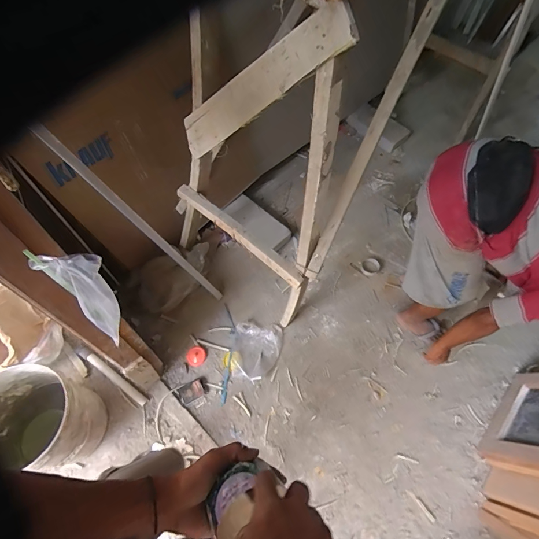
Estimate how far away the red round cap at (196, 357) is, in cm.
142.0
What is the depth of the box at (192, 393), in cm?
134.0
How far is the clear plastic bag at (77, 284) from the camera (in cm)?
55.7
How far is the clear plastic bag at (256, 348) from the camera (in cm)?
144.0
